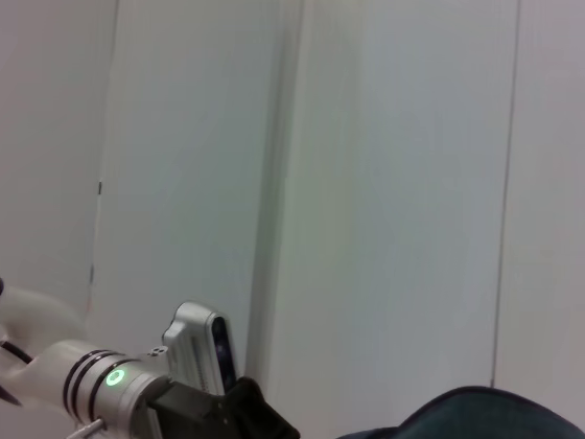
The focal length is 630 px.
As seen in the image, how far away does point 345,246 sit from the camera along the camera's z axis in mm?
1100

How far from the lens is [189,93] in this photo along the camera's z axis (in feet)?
4.93

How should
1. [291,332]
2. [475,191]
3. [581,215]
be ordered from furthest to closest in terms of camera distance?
[291,332] → [475,191] → [581,215]

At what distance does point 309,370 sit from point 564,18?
2.479 ft

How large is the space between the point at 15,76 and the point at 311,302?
0.87 meters

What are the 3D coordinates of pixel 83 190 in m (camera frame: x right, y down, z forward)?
(-0.501, -0.069, 1.521)

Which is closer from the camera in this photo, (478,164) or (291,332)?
(478,164)

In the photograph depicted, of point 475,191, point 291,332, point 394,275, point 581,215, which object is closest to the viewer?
point 581,215

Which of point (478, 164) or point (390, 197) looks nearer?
point (478, 164)

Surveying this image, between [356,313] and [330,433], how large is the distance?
0.21 meters

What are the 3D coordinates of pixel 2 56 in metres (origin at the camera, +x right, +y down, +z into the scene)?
(-0.663, -0.371, 1.468)

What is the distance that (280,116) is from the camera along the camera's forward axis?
150.8 cm

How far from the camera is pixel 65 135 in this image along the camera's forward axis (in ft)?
4.94

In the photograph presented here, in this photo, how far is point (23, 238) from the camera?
1.50 meters

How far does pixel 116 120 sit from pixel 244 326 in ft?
1.89

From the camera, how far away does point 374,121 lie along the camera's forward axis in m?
1.04

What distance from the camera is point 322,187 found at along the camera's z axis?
1.23 metres

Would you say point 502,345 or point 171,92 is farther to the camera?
point 171,92

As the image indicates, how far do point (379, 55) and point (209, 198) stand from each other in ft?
2.04

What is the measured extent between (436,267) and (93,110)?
1.00 meters

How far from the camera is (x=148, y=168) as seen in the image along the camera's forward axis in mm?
1494

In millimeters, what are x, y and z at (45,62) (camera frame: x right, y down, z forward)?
(-573, -365, 1489)

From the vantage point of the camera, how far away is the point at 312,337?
1193 mm
